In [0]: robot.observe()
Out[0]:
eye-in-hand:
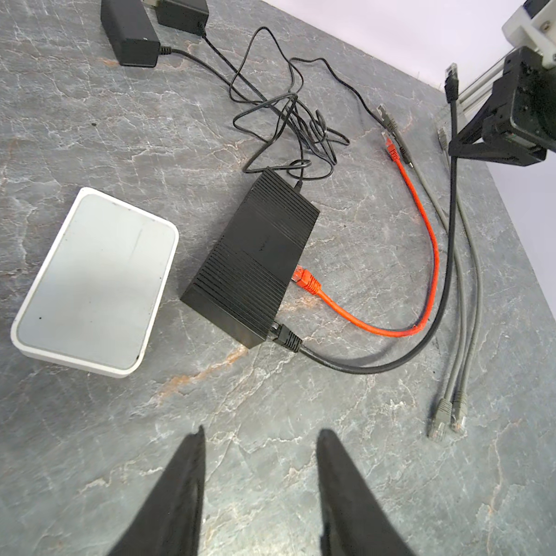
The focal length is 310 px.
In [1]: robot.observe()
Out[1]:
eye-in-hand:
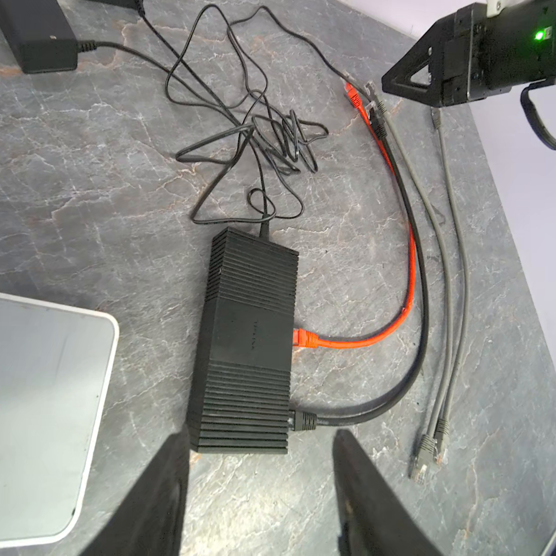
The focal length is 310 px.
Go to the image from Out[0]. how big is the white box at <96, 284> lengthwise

That's around 105 mm.

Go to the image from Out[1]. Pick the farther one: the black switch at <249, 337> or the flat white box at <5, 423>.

Farther: the black switch

